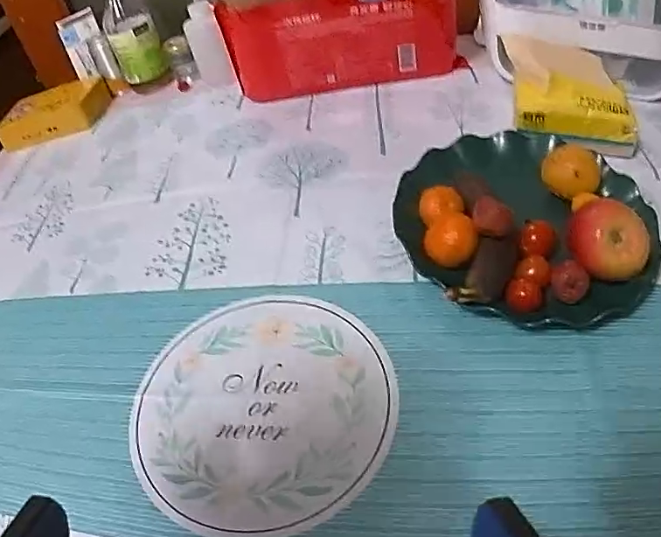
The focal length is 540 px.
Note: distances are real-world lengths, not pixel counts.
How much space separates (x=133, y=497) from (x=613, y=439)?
13.54 inches

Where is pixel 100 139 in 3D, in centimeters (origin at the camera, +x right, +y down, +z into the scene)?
(-32.6, -19.7, 71.1)

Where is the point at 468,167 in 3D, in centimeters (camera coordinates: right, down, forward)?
(13.6, -10.2, 51.1)

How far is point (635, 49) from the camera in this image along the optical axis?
0.529 meters

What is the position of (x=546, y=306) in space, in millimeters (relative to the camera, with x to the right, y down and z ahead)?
(166, 24, 386)

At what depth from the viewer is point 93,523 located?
326 mm

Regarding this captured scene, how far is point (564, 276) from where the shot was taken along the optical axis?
14.95 inches

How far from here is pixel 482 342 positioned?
1.276ft

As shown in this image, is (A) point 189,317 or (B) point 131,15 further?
(B) point 131,15

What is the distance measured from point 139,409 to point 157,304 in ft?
0.355

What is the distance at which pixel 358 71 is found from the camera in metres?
0.653

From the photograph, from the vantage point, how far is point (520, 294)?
0.378 meters

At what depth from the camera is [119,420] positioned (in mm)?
386

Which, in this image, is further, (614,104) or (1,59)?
(1,59)

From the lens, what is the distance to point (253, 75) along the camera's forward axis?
2.128ft

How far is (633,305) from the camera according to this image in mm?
390

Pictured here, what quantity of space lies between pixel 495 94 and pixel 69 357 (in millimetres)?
567

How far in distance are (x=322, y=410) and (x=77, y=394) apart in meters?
0.213

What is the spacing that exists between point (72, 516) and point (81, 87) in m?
0.679

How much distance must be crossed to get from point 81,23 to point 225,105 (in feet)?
1.101

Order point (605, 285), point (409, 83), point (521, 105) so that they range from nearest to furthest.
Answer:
point (605, 285) < point (521, 105) < point (409, 83)

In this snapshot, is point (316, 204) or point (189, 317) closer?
point (189, 317)

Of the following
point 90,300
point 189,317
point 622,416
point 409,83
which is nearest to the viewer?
point 622,416
